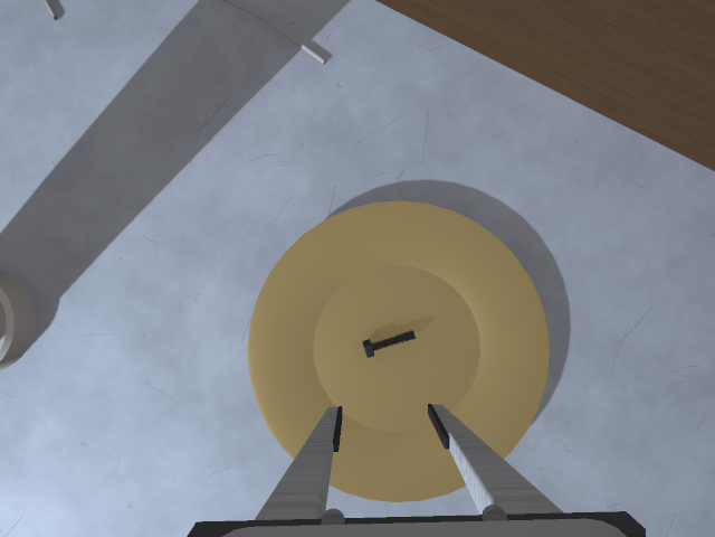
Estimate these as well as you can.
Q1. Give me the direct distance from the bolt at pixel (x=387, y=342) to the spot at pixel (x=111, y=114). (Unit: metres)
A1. approximately 0.297 meters

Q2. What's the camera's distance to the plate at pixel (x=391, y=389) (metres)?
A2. approximately 0.268 meters

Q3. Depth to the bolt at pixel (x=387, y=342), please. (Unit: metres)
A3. approximately 0.258 meters

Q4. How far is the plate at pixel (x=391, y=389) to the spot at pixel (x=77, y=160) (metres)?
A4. approximately 0.325 meters

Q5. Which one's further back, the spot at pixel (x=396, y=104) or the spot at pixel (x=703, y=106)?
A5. the spot at pixel (x=703, y=106)

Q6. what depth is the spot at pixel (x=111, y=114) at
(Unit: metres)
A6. approximately 0.270 meters

